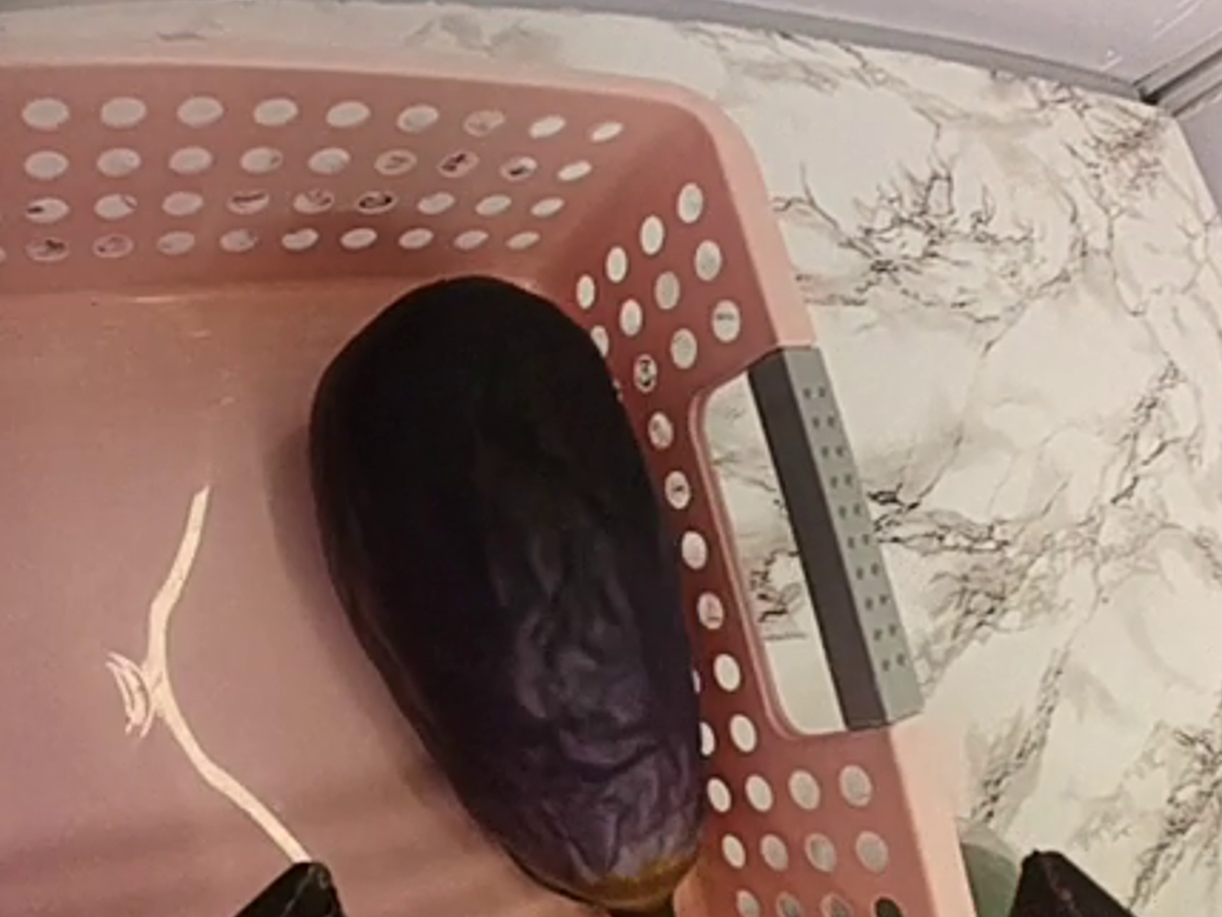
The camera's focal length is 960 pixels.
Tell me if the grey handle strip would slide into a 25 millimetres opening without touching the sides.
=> yes
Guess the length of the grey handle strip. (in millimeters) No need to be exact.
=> about 79 millimetres
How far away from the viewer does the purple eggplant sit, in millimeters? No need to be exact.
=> about 173 millimetres
